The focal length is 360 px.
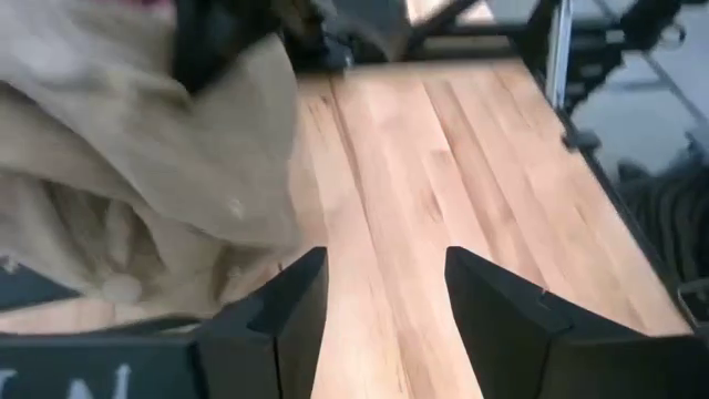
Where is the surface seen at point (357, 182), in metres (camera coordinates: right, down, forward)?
(0.000, -0.025, 0.434)

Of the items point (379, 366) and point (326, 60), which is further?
point (326, 60)

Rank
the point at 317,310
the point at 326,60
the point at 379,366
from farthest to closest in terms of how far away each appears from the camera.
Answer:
the point at 326,60 > the point at 379,366 > the point at 317,310

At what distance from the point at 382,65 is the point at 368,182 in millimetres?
213

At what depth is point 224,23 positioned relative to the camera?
174mm

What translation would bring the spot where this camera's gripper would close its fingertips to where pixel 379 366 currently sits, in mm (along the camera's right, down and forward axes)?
(11, 136, 228)

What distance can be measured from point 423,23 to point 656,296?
0.46 meters

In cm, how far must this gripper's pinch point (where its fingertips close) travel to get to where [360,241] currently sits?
28.9

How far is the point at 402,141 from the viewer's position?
477 millimetres

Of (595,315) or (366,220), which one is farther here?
(366,220)

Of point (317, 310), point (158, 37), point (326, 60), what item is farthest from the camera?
point (326, 60)

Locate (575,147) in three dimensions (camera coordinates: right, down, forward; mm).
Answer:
(315, -79, 514)

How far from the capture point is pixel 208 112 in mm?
180

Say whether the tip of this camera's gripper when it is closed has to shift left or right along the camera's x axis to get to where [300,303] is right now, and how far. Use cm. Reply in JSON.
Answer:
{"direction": "left", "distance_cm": 2.1}

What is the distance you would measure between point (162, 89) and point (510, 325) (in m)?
0.17

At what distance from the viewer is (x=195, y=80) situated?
17.9 centimetres

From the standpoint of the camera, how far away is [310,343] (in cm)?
8.2

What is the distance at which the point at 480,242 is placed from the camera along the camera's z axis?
0.42 metres

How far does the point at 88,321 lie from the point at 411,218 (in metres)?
0.34

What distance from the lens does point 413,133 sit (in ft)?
1.59

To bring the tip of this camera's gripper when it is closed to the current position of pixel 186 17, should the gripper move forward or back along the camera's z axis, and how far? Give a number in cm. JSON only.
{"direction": "forward", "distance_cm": 6.3}

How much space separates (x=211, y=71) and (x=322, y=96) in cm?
32.5

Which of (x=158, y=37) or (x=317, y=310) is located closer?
(x=317, y=310)

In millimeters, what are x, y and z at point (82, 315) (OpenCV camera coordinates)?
(-250, 102, 322)

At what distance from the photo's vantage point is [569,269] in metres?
0.42

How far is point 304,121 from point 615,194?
17.04 inches

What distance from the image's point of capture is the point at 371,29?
154 millimetres
